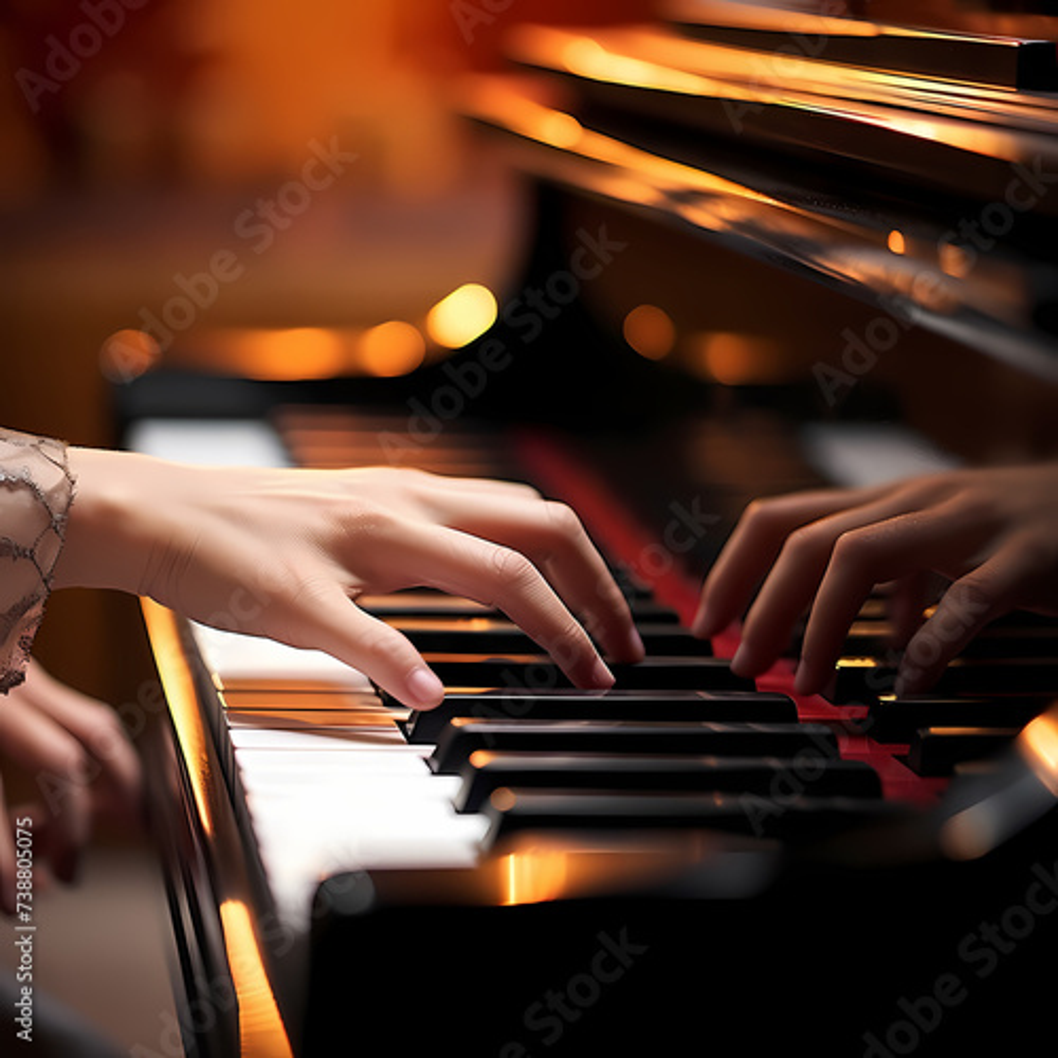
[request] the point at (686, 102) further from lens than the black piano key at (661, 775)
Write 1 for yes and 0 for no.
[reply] 1
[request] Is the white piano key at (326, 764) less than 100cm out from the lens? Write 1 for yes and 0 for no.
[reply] 1
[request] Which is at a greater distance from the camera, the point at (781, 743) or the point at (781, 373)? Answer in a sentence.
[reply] In this photo, of the point at (781, 743) and the point at (781, 373), the more distant one is the point at (781, 373).
